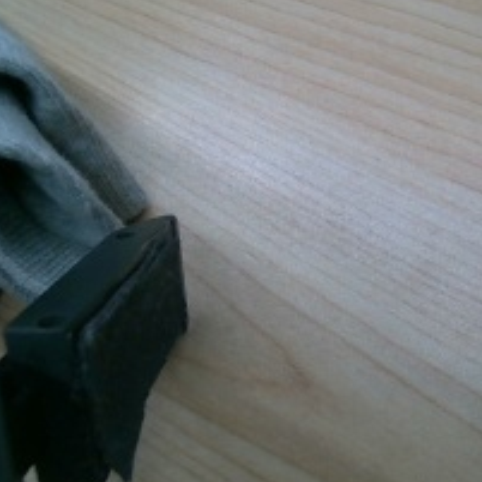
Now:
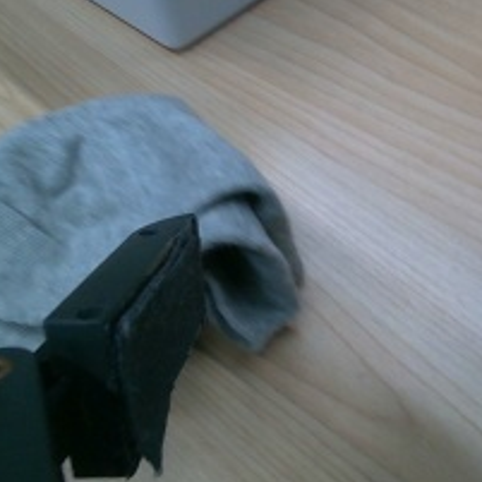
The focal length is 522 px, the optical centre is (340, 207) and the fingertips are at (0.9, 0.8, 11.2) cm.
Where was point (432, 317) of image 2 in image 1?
[328, 238]
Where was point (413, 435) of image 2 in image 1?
[308, 399]
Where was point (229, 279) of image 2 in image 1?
[20, 213]
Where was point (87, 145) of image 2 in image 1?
out of view
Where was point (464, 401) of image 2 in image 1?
[376, 344]
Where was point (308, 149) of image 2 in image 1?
[157, 48]
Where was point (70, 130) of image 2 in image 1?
out of view
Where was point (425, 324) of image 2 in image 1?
[317, 248]
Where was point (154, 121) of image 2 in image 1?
out of view
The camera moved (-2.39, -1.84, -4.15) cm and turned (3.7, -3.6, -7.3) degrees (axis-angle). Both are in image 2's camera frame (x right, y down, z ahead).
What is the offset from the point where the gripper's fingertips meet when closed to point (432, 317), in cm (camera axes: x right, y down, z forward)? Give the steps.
Match in image 1: (328, 238)
Lens distortion: small
With the camera's turn undone = (328, 238) rotated by (-3.7, 3.6, 7.3) degrees = (355, 272)
Disparity in x = 355 − 432 = -77 px
Pixels from centre = 355 − 340 = 15 px
Depth = (focal length × move right − pixels from centre × move ahead) ÷ disparity = (522 × (-2.39) − 15 × (-4.15)) ÷ (-77) = (-1247.58 − (-62.25)) ÷ (-77) = -1185.33 ÷ (-77) = 15.4 cm
Right of the camera = (x − centre x) × depth ÷ focal length = (432 − 340) × 15.4 ÷ 522 = 2.7 cm
Down from the camera = (y − centre y) × depth ÷ focal length = (317 − 207) × 15.4 ÷ 522 = 3.2 cm
From the fingertips = (right, down, depth) − fingertips = (2.7, 3.2, 15.4) − (0.9, 0.8, 11.2) = (1.8, 2.4, 4.2) cm
Would closing now pinch that exact spot? no
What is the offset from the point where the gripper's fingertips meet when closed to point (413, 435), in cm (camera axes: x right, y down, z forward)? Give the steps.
Match in image 1: (308, 399)
Lens distortion: small
With the camera's turn undone = (308, 399) rotated by (-3.7, 3.6, 7.3) degrees = (314, 434)
Disparity in x = 314 − 413 = -99 px
Pixels from centre = 314 − 340 = -26 px
Depth = (focal length × move right − pixels from centre × move ahead) ÷ disparity = (522 × (-2.39) − (-26) × (-4.15)) ÷ (-99) = (-1247.58 − 107.9) ÷ (-99) = -1355.48 ÷ (-99) = 13.7 cm
Right of the camera = (x − centre x) × depth ÷ focal length = (413 − 340) × 13.7 ÷ 522 = 1.9 cm
Down from the camera = (y − centre y) × depth ÷ focal length = (435 − 207) × 13.7 ÷ 522 = 6.0 cm
From the fingertips = (right, down, depth) − fingertips = (1.9, 6.0, 13.7) − (0.9, 0.8, 11.2) = (1.0, 5.2, 2.5) cm
Would closing now pinch that exact spot? no
